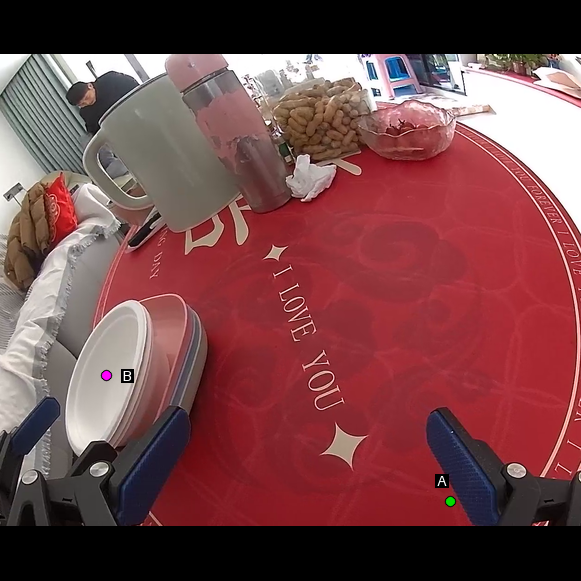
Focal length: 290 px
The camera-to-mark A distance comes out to 10.6 cm.
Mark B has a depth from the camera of 20.3 cm.
